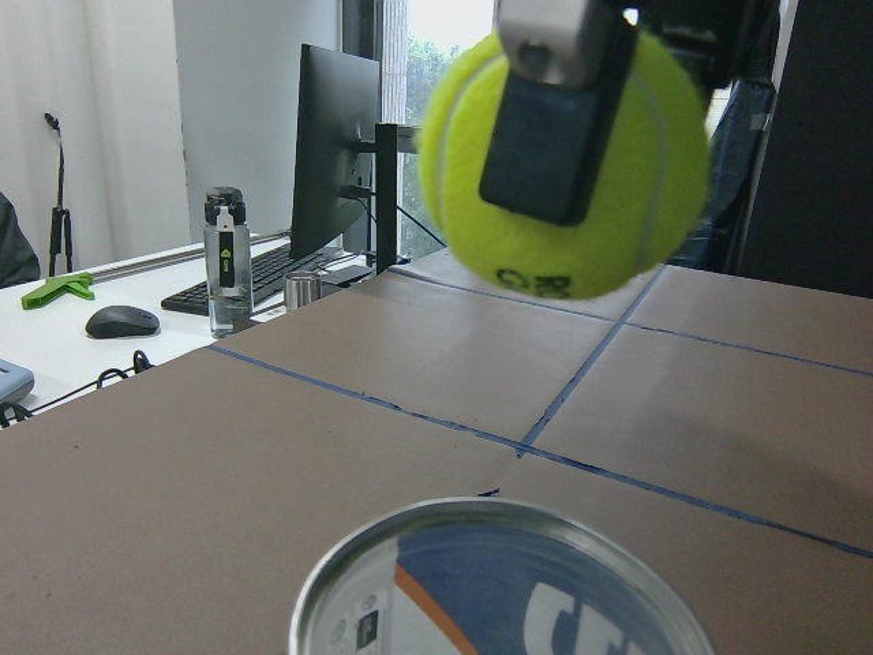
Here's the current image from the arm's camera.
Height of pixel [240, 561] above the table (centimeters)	0.0
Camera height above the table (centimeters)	30.1
